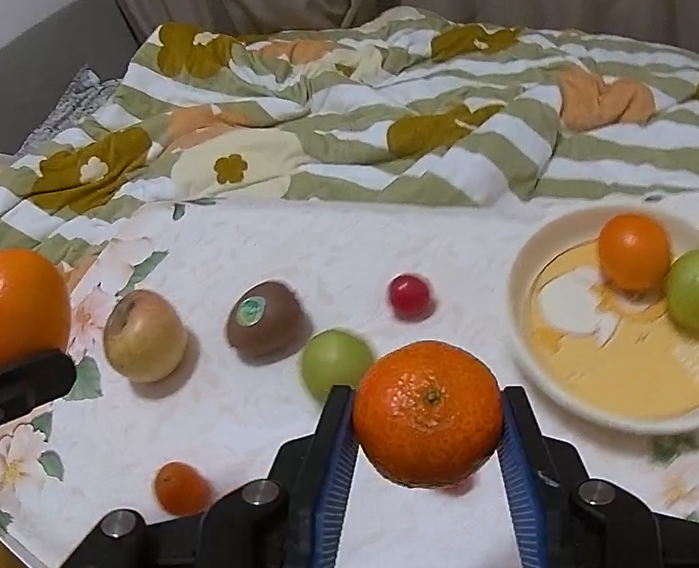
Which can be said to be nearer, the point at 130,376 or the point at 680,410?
the point at 680,410

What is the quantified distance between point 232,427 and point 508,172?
54.1 centimetres

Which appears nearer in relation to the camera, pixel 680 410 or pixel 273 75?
pixel 680 410

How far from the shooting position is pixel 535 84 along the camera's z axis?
86.7cm

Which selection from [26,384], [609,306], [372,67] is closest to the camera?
[26,384]

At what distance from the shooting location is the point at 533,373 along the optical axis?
0.863 feet

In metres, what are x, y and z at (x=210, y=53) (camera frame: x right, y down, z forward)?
(-0.371, -0.575, 1.083)

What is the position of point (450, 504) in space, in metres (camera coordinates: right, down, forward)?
(0.056, 0.130, 0.256)

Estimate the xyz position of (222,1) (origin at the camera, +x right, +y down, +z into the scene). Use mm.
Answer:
(-455, -927, 1361)

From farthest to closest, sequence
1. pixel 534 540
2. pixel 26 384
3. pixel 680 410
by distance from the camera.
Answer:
pixel 680 410 → pixel 26 384 → pixel 534 540

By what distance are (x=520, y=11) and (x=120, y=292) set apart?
4.370ft

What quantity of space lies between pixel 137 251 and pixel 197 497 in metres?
0.310

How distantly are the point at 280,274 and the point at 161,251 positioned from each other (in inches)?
6.22

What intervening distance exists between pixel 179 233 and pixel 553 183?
554 millimetres

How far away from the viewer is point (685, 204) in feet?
1.162

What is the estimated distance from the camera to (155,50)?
111.9 centimetres

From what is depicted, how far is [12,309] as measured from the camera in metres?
0.142

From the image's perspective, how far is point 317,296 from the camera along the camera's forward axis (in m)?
0.391

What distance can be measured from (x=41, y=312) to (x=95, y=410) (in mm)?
259

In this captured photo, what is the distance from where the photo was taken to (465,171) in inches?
25.37

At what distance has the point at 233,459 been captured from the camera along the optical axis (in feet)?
1.016

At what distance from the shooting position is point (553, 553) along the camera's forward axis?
6.1 centimetres

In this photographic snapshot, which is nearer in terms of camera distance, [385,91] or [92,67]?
[385,91]
